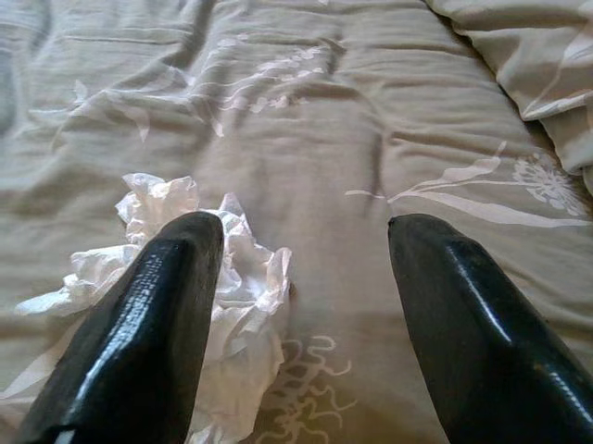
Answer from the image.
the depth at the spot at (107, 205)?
The camera is 22.9 centimeters from the spot at (107, 205).
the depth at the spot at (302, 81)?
The camera is 32.6 centimeters from the spot at (302, 81).
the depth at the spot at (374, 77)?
The camera is 33.9 centimeters from the spot at (374, 77).
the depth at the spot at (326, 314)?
The camera is 20.7 centimeters from the spot at (326, 314).
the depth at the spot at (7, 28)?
The camera is 32.8 centimeters from the spot at (7, 28).
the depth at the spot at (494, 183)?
The camera is 26.7 centimeters from the spot at (494, 183).
